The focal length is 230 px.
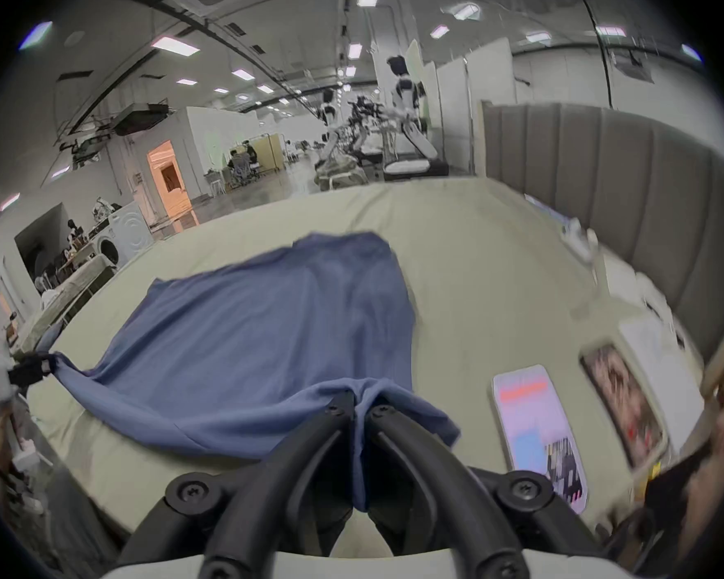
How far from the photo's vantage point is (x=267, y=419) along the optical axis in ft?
0.465

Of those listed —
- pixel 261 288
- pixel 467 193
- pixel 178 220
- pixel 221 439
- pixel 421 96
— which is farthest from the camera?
pixel 178 220

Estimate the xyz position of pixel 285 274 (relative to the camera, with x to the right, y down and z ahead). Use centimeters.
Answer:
(-13.9, -2.8, 41.0)

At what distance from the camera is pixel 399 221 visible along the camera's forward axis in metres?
0.558

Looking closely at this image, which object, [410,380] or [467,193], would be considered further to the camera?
[467,193]

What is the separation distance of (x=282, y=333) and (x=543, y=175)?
84.8cm

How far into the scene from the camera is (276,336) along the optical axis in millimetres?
289

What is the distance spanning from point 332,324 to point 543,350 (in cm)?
26.3

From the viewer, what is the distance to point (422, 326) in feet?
0.921

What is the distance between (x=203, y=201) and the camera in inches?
230.72

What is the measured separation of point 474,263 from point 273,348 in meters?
0.344

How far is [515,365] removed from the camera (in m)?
0.212

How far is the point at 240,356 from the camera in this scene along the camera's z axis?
26.9cm

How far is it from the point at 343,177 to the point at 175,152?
7.312 metres

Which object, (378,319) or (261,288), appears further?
(261,288)

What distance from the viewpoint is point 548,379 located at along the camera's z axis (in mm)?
180

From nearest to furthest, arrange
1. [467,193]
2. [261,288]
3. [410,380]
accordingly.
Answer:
[410,380] < [261,288] < [467,193]

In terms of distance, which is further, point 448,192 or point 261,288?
point 448,192

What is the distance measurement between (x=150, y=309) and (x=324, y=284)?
0.441 meters

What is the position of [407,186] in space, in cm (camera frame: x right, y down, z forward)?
(18.3, -40.8, 86.1)

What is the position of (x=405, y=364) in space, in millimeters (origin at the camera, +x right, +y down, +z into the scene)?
(46, 78, 235)

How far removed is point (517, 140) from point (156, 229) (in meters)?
7.386

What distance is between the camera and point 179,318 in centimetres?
35.0
